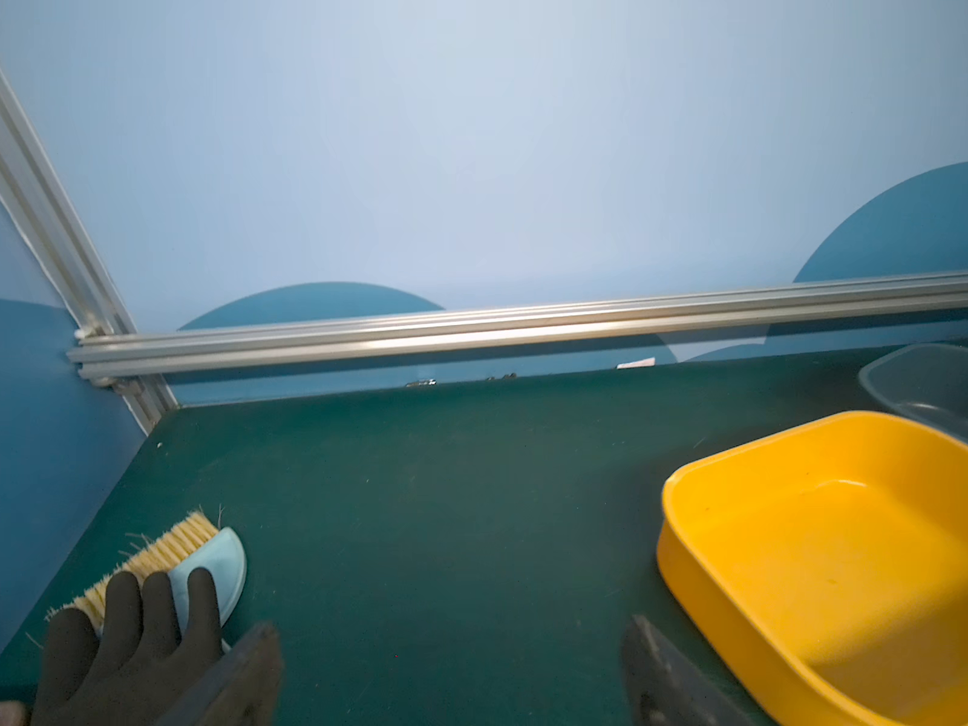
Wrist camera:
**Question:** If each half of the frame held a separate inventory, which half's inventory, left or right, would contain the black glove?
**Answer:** left

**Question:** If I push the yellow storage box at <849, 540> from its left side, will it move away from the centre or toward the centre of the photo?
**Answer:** away from the centre

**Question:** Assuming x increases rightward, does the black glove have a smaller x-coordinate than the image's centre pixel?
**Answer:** yes

